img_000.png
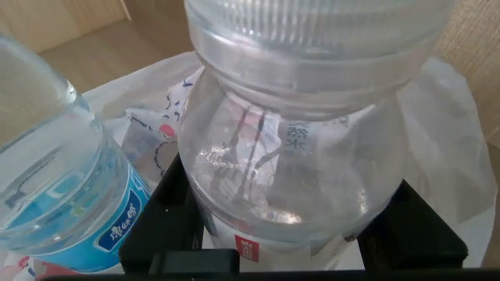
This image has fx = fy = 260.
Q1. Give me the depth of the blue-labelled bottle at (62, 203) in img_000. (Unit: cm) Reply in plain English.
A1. 10.1cm.

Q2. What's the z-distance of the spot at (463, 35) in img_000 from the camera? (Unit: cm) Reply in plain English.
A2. The camera is 18.6cm from the spot at (463, 35) in img_000.

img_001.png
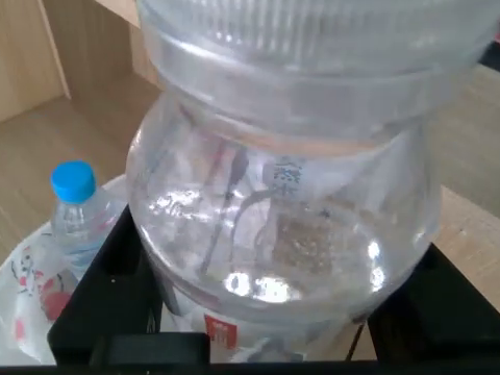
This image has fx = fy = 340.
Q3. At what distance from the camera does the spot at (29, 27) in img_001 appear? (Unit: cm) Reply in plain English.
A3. Somewhere near 45.1cm.

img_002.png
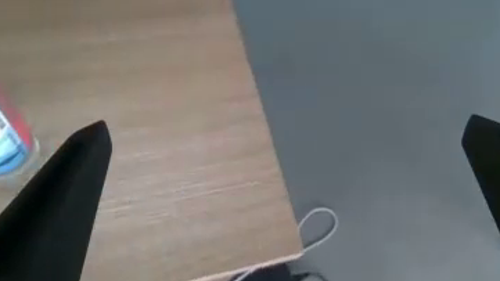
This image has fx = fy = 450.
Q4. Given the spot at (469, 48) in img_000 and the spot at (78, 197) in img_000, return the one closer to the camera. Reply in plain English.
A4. The spot at (78, 197) in img_000 is closest.

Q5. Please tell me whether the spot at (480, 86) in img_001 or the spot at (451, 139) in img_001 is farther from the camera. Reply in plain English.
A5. The spot at (480, 86) in img_001 is the farther one.

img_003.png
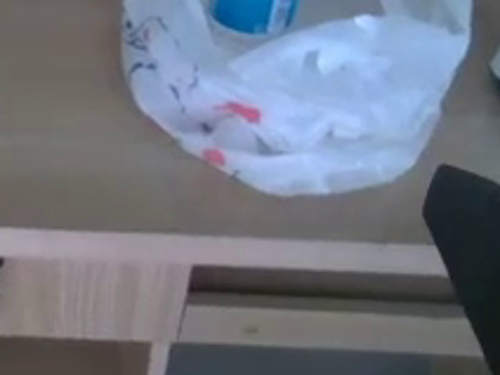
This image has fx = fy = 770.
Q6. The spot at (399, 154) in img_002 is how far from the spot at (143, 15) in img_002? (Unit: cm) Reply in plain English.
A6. roughly 98.8cm

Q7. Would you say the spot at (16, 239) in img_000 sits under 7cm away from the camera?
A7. No.

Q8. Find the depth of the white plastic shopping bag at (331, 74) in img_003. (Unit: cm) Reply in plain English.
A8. It's 48.2cm away.

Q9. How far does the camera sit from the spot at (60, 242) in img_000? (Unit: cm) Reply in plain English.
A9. The depth is 10.6cm.

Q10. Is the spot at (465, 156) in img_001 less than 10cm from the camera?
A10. No.

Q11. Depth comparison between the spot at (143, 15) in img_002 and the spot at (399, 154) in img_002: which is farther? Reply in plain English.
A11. The spot at (399, 154) in img_002 lies farther out.

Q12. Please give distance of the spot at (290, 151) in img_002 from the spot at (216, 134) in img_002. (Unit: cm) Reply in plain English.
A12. Straight line: 80.0cm.

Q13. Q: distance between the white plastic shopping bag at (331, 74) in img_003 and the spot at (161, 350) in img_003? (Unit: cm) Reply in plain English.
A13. Just about 28.4cm.

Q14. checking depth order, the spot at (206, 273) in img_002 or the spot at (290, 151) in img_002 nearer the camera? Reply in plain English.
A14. It looks like the spot at (206, 273) in img_002 is nearer.

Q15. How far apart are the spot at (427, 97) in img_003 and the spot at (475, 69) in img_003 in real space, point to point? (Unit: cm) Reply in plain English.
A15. About 16.3cm, straight-line.

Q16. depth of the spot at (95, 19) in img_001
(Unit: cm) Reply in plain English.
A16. Roughly 50.5cm from the viewpoint.

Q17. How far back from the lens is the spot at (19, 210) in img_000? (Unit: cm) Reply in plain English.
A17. 8.9cm from the camera.

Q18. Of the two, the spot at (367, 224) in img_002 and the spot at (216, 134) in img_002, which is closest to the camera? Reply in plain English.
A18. That's the spot at (216, 134) in img_002.

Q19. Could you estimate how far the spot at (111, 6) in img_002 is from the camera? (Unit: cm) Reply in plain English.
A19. It's about 47.6cm away.

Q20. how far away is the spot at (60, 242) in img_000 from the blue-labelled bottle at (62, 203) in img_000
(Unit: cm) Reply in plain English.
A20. About 2.0cm.

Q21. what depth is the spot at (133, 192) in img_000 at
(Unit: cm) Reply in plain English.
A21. About 13.7cm from the camera.

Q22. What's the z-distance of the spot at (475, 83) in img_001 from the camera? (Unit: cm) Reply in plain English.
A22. 30.6cm or so.

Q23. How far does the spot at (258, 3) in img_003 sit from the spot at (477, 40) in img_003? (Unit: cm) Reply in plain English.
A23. It comes to 24.2cm.

